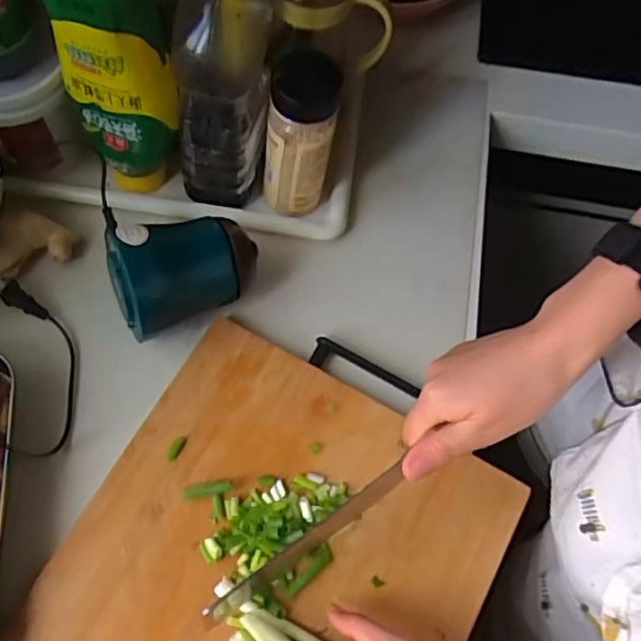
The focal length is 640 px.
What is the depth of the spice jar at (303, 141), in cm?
55.8
